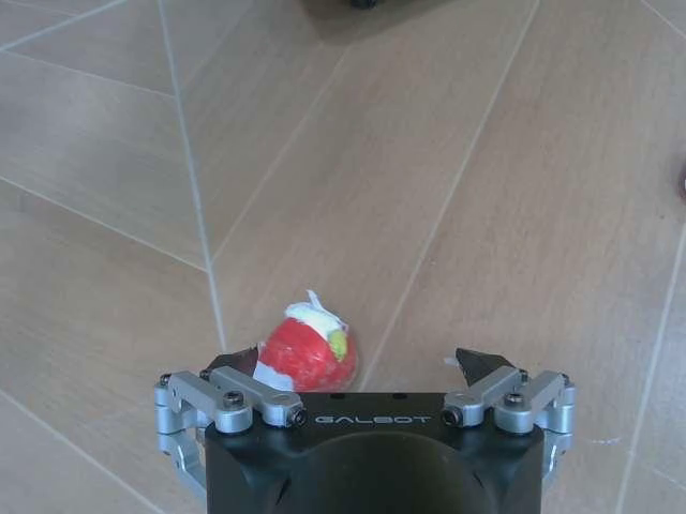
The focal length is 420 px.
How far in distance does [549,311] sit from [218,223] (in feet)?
0.79

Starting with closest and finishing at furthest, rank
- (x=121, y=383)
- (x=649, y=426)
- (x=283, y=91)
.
(x=649, y=426) < (x=121, y=383) < (x=283, y=91)

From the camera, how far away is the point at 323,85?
369mm

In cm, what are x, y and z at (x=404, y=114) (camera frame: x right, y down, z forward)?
(5.3, -11.8, 33.6)

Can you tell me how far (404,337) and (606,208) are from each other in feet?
0.52

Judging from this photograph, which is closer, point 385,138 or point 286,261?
point 286,261

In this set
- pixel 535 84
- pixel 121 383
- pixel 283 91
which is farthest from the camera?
pixel 283 91

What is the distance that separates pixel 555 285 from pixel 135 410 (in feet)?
0.93

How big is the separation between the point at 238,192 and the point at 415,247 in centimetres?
15.0

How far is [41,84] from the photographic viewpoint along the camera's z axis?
1.502 ft

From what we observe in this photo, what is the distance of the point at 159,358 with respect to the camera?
0.950 feet

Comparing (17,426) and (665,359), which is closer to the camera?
(665,359)

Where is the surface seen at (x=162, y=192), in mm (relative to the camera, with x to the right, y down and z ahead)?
(-149, -58, 354)

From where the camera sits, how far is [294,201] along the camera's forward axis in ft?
1.06

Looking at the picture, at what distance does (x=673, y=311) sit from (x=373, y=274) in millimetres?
176

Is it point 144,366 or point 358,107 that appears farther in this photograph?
point 358,107

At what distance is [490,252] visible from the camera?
0.27 m

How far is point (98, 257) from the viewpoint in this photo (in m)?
0.34

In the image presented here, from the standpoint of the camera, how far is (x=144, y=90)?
0.42 meters

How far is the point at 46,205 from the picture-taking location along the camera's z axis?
1.235 ft

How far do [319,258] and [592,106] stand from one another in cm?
22.8

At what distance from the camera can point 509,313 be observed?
0.841 ft

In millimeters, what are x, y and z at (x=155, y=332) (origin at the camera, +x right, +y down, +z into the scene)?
(-130, 52, 298)
